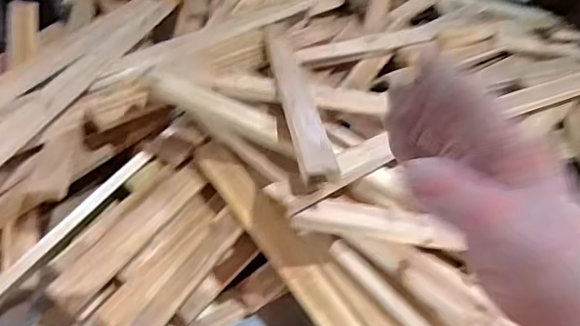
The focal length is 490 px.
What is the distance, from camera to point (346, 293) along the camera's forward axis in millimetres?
596

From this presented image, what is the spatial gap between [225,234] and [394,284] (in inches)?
8.89

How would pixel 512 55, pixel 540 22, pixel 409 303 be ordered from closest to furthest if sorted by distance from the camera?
pixel 409 303, pixel 512 55, pixel 540 22

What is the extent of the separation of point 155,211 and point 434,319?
377 millimetres

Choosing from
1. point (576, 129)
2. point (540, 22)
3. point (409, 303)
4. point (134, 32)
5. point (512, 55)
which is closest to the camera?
point (409, 303)

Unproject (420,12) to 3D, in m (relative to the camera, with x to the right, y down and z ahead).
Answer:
(0.353, -0.407, 1.331)

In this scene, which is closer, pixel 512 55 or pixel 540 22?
pixel 512 55

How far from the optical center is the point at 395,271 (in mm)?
556

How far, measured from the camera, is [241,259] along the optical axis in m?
0.67

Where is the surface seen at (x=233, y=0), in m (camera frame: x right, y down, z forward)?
(-0.116, -0.330, 0.998)

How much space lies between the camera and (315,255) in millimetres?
617

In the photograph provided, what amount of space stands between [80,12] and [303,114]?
65.0 cm

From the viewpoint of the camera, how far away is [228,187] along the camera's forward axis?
67.3 centimetres

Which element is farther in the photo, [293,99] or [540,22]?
[540,22]

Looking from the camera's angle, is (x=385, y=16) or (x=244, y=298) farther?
(x=385, y=16)

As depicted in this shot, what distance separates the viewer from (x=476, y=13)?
4.255 ft

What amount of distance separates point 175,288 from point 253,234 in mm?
123

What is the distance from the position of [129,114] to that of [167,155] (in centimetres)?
8.0

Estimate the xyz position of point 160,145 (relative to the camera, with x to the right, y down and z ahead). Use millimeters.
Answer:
(-192, -26, 727)

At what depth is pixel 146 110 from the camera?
2.387 ft

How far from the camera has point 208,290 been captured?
24.82 inches

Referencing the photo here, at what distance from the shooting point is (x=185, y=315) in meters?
0.60

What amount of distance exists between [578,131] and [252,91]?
685mm
